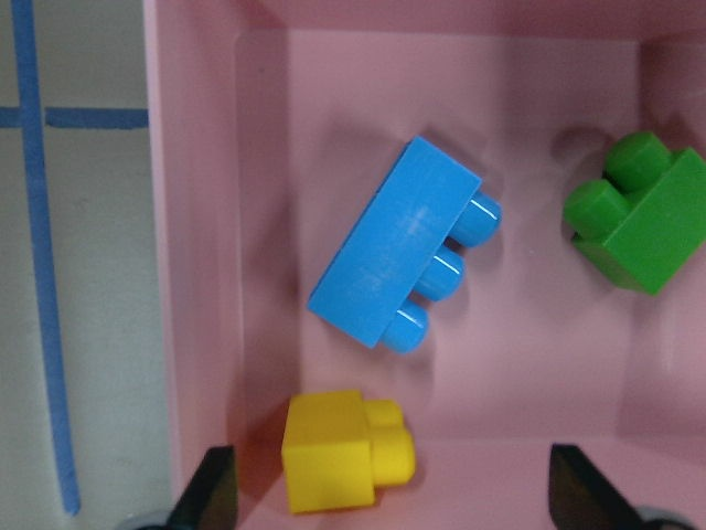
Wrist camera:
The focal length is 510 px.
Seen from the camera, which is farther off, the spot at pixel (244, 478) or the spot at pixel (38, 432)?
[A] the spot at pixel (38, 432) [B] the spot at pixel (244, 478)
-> [A] the spot at pixel (38, 432)
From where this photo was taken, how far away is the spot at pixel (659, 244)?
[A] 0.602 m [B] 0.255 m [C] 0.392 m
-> [B] 0.255 m
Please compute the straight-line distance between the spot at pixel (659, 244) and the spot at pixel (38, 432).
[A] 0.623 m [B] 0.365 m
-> [B] 0.365 m
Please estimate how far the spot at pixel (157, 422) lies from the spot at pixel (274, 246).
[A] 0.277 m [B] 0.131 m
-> [B] 0.131 m
